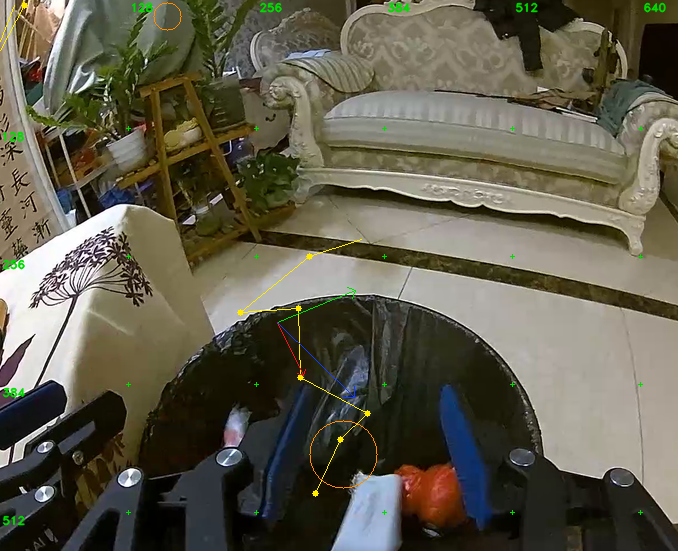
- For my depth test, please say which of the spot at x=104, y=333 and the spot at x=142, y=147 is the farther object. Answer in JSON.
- {"value": "spot at x=142, y=147"}
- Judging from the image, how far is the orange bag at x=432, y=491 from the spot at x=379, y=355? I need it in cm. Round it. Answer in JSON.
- {"value_cm": 12}
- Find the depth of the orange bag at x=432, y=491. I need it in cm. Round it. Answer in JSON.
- {"value_cm": 20}
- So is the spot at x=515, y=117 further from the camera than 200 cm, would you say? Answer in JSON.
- {"value": false}
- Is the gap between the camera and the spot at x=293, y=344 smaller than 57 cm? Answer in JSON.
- {"value": true}
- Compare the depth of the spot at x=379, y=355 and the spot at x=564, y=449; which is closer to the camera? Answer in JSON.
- {"value": "spot at x=379, y=355"}
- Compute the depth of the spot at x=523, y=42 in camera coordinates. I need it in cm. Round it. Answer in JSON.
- {"value_cm": 127}
